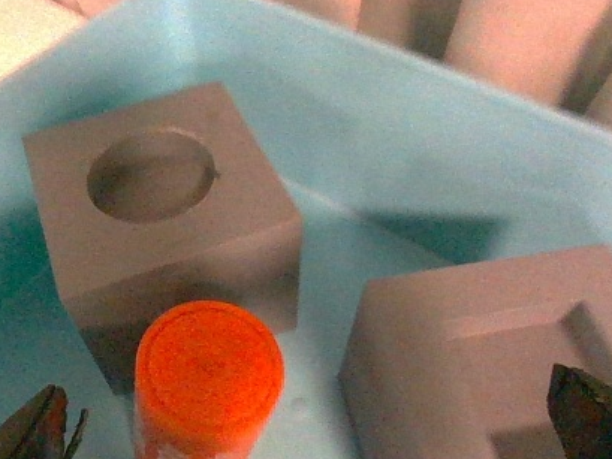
Tell me how much farther the gripper must advance to line up with the orange cylinder seen at column 208, row 398. About 51 mm along the axis.
Is the blue box seen at column 386, row 87 still farther away than 100 mm along the line the tool tip is pointing? yes
So is the blue box seen at column 386, row 87 left of the fingers, or right of them? Should be right.
My fingers vs the orange cylinder seen at column 208, row 398: how far apart, left to right? Best guess: 16 mm left.
From the gripper's perspective, how far above or below its aim is the blue box seen at column 386, row 87? 4 mm up in the wrist view.
How far is the orange cylinder seen at column 208, row 398 displaced vertically from the end effector's aim, in the end effector frame? Moving 50 mm down aligns it.
